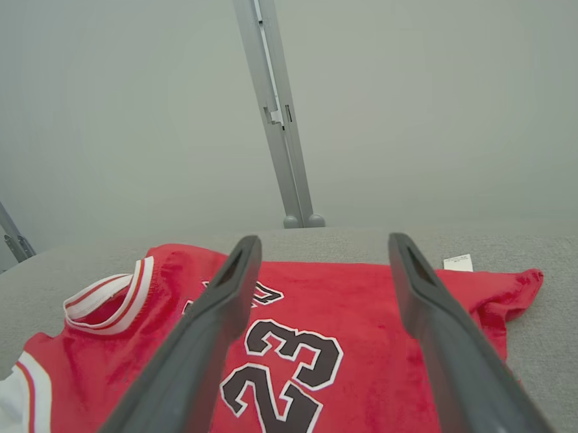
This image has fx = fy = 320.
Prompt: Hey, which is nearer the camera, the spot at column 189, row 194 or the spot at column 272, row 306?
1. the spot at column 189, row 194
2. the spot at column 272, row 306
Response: 2

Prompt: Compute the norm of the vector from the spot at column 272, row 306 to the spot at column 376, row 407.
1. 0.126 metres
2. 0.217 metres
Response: 1

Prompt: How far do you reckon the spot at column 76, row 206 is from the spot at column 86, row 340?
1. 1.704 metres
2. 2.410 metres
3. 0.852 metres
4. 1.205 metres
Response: 3

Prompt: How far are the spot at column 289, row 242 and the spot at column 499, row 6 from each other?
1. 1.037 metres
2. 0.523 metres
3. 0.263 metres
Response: 2

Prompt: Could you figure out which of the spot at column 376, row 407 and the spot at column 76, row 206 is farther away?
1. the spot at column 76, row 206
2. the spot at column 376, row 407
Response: 1

